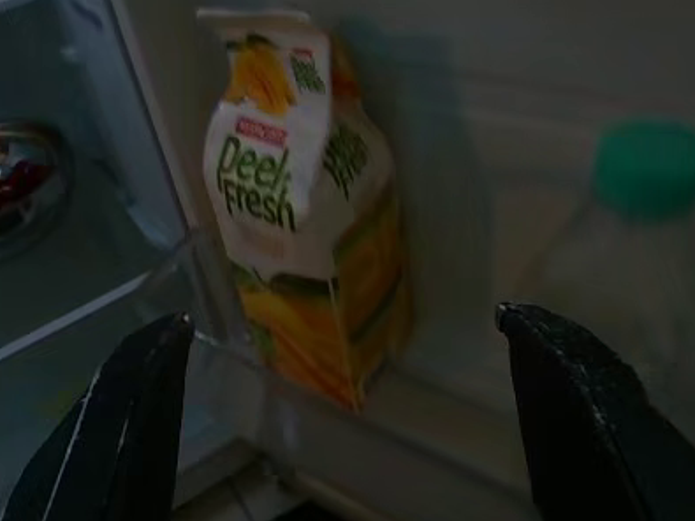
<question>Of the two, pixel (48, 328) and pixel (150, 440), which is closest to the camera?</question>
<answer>Pixel (150, 440).</answer>
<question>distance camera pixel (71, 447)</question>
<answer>3.0 inches.</answer>
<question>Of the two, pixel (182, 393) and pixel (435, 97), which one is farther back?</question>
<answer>Pixel (435, 97).</answer>
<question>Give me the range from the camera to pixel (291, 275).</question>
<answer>12.4 inches.</answer>
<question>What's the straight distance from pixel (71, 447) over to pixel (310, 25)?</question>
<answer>8.3 inches.</answer>
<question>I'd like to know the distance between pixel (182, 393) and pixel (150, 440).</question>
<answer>0.7 inches.</answer>
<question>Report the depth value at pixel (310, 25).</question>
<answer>10.1 inches.</answer>
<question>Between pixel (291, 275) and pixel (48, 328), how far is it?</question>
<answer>10.9 inches.</answer>
